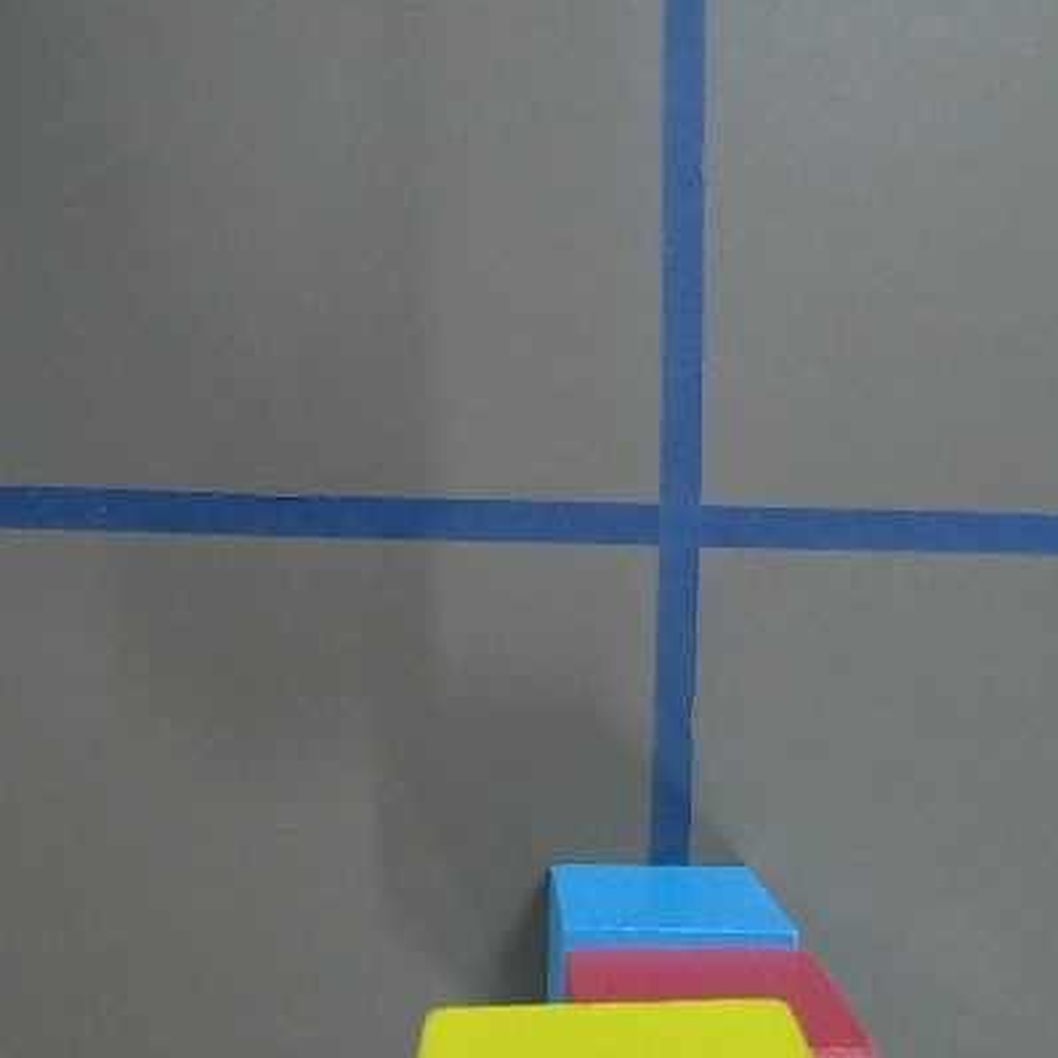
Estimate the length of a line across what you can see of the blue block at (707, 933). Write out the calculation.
Real size ≈ 5.1 cm
Edge pixels: (548, 933), (796, 933)
Size in the image = 796 − 548 = 248 px
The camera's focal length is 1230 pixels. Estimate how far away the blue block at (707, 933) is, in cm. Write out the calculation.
Depth = focal length × real size / size in the image = 1230 × 5.1 / 248 = 25.3 cm
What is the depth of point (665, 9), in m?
0.293
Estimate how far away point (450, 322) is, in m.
0.293
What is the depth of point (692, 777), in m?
0.299
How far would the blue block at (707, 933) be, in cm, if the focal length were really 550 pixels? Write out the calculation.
Depth = focal length × real size / size in the image = 550 × 5.1 / 248 = 11.3 cm
